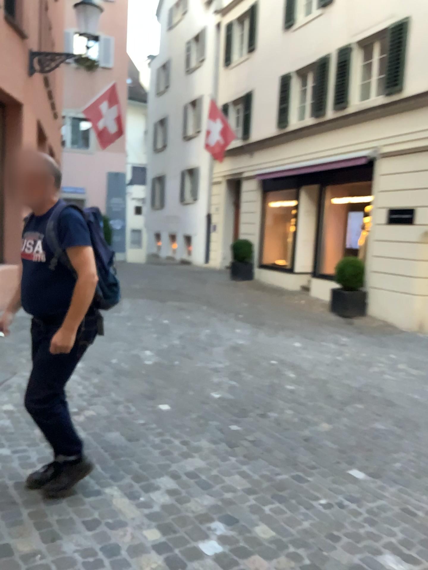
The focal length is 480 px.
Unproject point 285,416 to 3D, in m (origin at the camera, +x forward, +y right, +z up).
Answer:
(4.02, 0.60, -1.15)

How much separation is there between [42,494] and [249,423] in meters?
1.81

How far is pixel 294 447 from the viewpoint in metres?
3.39

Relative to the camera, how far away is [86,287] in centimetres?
215

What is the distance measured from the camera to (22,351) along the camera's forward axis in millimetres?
4785

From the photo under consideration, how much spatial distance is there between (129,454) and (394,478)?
171 centimetres

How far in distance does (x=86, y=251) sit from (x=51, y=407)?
746mm

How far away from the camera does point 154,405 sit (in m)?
3.85

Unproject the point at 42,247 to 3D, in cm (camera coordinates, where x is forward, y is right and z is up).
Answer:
(218, -77, 14)

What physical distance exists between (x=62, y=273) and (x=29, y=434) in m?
1.40

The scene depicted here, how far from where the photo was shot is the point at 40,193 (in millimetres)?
2221

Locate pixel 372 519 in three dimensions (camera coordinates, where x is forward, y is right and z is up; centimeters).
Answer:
(257, 85, -128)

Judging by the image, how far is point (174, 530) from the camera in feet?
7.23

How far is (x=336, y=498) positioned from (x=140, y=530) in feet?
3.87

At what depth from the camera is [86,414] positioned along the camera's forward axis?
3.46 metres

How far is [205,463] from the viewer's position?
2.94m

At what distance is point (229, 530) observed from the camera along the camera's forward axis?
2.26 m
